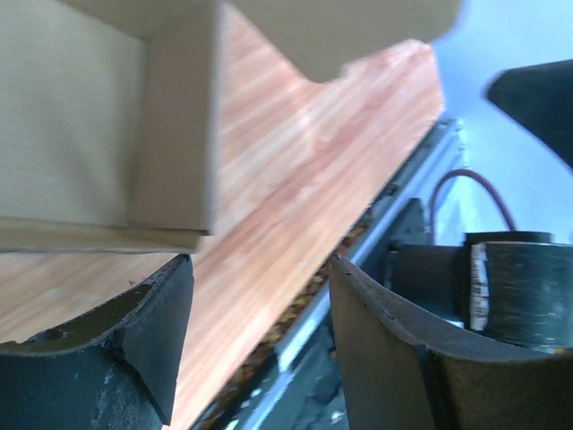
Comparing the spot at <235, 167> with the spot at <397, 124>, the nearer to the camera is the spot at <235, 167>.
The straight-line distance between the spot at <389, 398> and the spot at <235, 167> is 6in.
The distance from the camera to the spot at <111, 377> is 3in.
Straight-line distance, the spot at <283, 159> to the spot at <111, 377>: 8in.
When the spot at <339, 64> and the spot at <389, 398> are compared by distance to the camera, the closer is the spot at <389, 398>.
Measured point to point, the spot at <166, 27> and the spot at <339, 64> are 3in apart.
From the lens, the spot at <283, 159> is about 10in away.
